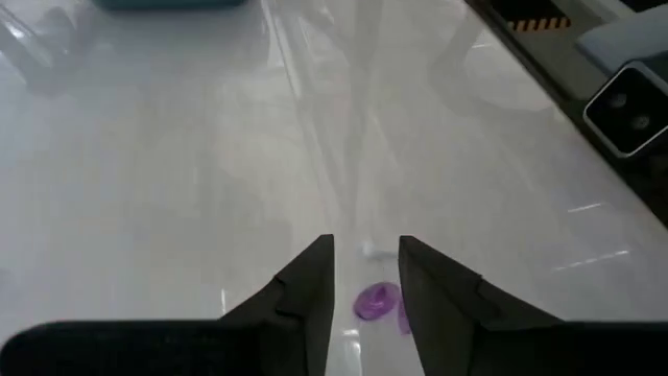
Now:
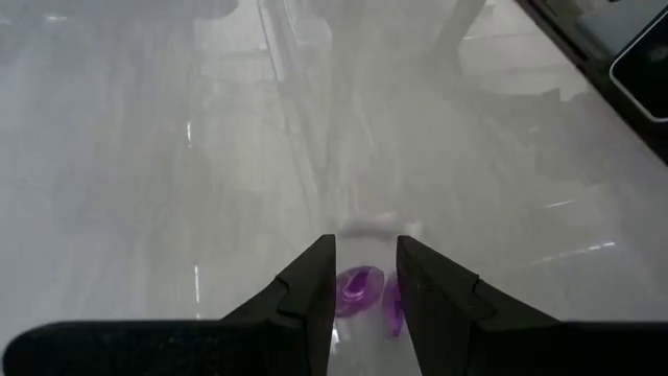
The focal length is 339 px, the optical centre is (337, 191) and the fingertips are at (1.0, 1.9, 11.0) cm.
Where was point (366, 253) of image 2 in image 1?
[386, 272]
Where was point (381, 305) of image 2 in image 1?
[397, 312]
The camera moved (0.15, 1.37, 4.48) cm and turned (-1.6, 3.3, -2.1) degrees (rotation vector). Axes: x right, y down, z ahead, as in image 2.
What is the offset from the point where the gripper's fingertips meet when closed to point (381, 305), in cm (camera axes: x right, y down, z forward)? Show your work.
In image 1: (397, 312)
Lens distortion: small
With the camera's turn undone = (397, 312) rotated by (1.6, -3.3, 2.1) degrees = (372, 302)
Disparity in x = 372 − 381 = -9 px, too small to triangulate
Estimated depth ≈ 12.0 cm
Right of the camera = (x − centre x) × depth ÷ focal length = (381 − 337) × 12.0 ÷ 339 = 1.6 cm
Down from the camera = (y − centre y) × depth ÷ focal length = (305 − 191) × 12.0 ÷ 339 = 4.0 cm
From the fingertips = (right, down, depth) − fingertips = (1.6, 4.0, 12.0) − (1.0, 1.9, 11.0) = (0.6, 2.1, 1.0) cm
Between the fingers? no
